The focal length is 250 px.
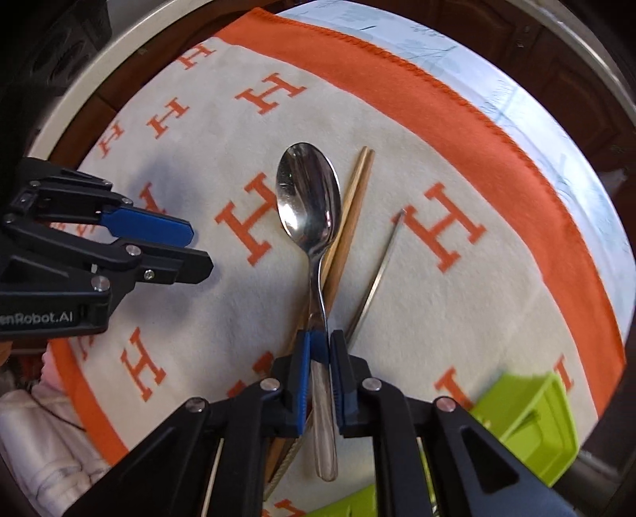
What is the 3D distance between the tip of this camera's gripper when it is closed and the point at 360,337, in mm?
22

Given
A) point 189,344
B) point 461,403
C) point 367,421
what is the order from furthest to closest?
point 189,344 > point 461,403 > point 367,421

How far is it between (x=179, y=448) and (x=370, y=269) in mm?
123

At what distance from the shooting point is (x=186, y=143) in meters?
0.163

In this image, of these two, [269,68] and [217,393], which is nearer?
[217,393]

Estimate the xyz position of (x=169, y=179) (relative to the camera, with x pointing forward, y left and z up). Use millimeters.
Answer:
(160, 121, 77)

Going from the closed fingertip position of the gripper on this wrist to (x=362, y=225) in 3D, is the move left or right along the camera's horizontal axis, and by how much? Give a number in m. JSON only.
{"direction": "right", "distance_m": 0.025}

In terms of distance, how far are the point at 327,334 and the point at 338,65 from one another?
22.0cm

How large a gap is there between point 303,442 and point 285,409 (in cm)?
8.3

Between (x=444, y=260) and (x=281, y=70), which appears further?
(x=281, y=70)

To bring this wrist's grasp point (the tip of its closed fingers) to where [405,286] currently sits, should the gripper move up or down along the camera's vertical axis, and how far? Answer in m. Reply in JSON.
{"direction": "up", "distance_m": 0.029}

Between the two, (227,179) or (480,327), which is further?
(227,179)

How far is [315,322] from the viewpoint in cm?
12.7

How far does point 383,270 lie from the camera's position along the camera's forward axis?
0.440 ft

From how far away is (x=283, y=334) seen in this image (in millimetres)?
136

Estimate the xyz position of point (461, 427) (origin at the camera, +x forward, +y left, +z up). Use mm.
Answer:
(53, -43, -46)

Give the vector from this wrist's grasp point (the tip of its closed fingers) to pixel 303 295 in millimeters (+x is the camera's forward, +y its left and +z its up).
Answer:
(8, 10, 24)

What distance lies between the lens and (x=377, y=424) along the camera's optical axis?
6.3 centimetres

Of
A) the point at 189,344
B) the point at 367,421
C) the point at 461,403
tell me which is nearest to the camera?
the point at 367,421

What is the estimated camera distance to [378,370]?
12.8 centimetres

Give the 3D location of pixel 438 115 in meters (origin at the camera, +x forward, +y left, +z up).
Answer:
(0.141, -0.092, 0.122)

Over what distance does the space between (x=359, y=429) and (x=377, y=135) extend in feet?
0.549

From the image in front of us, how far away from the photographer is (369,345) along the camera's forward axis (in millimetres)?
130

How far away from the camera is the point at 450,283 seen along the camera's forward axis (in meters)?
0.129

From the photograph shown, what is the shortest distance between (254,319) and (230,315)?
0.052 feet

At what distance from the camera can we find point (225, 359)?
0.138 m

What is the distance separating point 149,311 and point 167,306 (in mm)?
21
